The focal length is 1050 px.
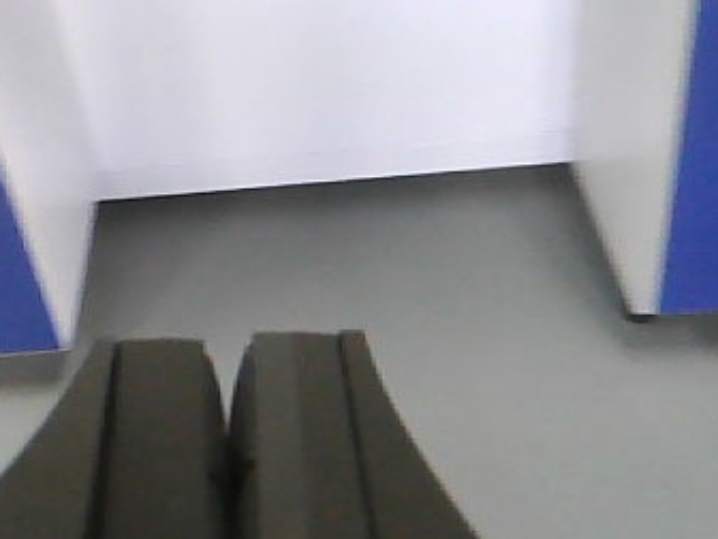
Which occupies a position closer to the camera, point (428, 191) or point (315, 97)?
point (315, 97)

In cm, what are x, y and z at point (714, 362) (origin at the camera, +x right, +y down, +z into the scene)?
(38.0, 9.6, 122.8)

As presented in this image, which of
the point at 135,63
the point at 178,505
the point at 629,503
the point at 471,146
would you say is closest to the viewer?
the point at 178,505

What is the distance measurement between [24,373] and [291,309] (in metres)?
0.336

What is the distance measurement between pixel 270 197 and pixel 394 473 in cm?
140.2

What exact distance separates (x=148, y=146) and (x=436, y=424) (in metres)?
0.543

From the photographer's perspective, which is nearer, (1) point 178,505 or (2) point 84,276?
(1) point 178,505

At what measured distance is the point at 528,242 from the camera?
4.541 ft

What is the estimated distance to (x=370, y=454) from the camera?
0.097m

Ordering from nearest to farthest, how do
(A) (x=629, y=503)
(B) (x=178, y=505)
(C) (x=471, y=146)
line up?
(B) (x=178, y=505)
(A) (x=629, y=503)
(C) (x=471, y=146)

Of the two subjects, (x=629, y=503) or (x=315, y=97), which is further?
(x=315, y=97)

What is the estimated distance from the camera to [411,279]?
135.1 cm

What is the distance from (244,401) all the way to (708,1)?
92.1 cm

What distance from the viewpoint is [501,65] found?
135.3 centimetres

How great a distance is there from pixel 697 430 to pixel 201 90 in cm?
69.5

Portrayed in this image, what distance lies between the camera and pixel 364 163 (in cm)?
145.2

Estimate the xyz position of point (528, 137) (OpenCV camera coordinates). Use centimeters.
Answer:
(22.5, -17.6, 143.6)

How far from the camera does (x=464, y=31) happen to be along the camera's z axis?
1313 mm

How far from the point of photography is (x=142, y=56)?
131.1 cm

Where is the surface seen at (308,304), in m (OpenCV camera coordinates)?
(-0.062, 0.044, 1.326)

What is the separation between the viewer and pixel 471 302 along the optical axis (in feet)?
4.309

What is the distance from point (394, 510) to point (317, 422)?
0.014 metres

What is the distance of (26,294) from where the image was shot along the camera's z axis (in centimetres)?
114.0
